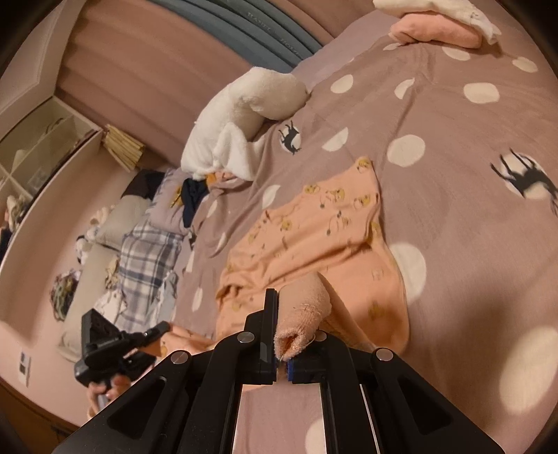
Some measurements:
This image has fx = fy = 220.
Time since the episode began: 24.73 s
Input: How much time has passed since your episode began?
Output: 24.73 s
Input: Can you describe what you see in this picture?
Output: A black gripper holds part of a peach printed garment over a brownish-pink bedspread with white dots, with a white bundle and other fabrics around it.
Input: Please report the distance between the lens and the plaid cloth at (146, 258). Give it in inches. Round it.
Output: 32 inches.
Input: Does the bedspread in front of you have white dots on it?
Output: Yes, it does.
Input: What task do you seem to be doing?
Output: Folding or handling a garment on a bed
